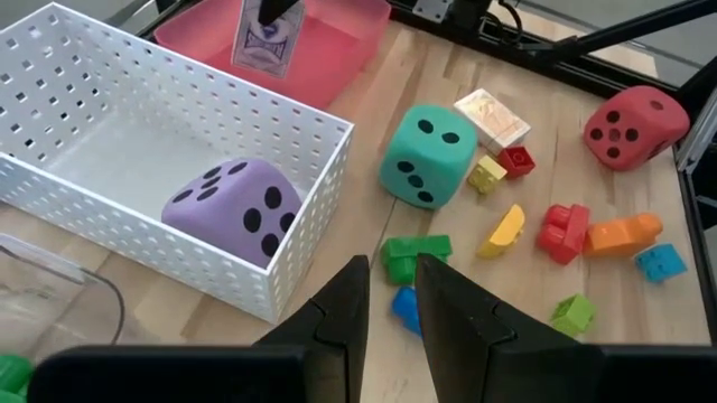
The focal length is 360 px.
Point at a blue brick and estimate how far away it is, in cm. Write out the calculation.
Position in the image: (658, 261)
Endpoints: (652, 248), (667, 278)
Size in pixels = sqrt((667 - 652)^2 + (278 - 248)^2) = 34 px
Actual size: about 3.4 cm
Distance = focal length * actual size / size in pixels = 360 * 3.4 / 34 = 36.0 cm
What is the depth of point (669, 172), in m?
0.512
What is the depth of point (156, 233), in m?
0.230
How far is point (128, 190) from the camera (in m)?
0.356
